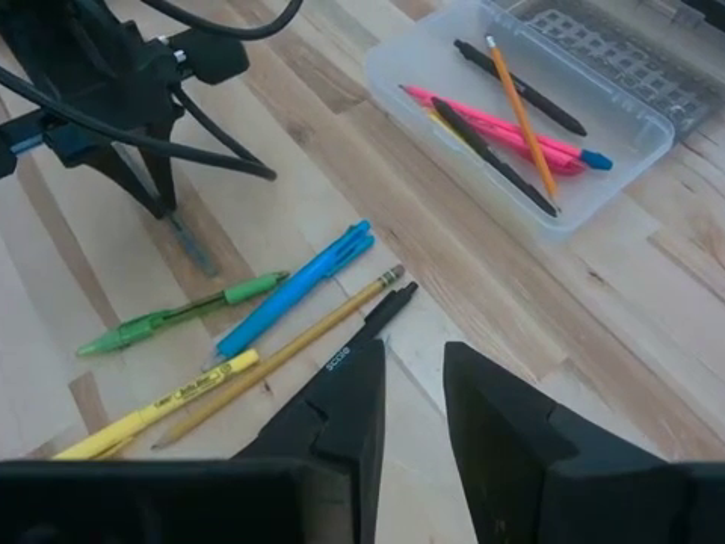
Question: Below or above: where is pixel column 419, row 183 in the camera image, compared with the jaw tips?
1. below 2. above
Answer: 2

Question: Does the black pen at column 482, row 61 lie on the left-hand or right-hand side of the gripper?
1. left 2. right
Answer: 2

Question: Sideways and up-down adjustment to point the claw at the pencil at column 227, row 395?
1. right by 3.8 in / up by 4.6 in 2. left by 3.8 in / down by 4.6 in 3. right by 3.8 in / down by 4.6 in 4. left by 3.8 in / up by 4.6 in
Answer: 2

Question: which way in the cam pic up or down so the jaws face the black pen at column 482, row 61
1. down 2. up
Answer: 2

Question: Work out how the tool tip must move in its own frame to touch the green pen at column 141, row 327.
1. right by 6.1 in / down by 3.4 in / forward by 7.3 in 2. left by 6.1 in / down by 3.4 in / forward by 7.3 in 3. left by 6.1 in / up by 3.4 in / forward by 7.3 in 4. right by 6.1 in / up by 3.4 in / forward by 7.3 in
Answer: 2

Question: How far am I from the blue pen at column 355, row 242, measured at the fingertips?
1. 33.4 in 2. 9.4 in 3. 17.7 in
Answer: 2

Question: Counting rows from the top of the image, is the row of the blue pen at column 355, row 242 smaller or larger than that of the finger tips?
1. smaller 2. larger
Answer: 1

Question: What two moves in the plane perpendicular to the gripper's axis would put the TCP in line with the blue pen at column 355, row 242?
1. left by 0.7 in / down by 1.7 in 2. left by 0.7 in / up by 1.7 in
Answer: 1

